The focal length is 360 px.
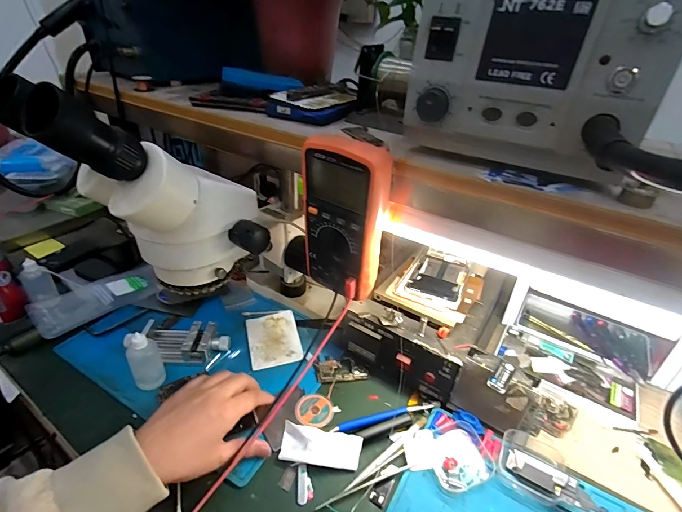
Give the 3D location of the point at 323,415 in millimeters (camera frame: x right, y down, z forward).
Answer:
(-21, 191, 431)

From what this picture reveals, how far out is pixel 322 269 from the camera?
43.3 cm

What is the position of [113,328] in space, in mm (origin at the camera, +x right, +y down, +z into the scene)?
(-345, 110, 546)

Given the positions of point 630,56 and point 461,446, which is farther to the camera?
point 461,446

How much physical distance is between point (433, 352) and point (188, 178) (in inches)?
12.91

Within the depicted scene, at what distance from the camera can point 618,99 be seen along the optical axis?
10.29 inches

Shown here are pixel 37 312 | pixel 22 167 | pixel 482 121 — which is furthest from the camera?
pixel 22 167

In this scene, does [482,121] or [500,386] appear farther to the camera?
[500,386]

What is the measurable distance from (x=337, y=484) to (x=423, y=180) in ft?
1.071

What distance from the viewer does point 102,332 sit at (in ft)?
1.763

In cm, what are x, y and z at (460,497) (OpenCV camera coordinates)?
(12.4, 24.9, 37.3)

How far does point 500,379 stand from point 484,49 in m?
0.322

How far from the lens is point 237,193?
0.377 m

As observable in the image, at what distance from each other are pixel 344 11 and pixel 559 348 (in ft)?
4.535

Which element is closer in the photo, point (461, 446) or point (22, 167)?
point (461, 446)

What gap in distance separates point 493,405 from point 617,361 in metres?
0.233

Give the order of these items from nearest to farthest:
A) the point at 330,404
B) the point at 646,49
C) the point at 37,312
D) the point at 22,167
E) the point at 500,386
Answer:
the point at 646,49 < the point at 500,386 < the point at 330,404 < the point at 37,312 < the point at 22,167

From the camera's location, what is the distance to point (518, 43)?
0.278 meters

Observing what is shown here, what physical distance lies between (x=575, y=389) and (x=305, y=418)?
36.7cm

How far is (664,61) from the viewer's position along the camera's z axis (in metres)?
0.243

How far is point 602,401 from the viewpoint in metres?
0.476

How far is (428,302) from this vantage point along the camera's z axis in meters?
0.464

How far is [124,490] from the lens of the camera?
29.9 centimetres
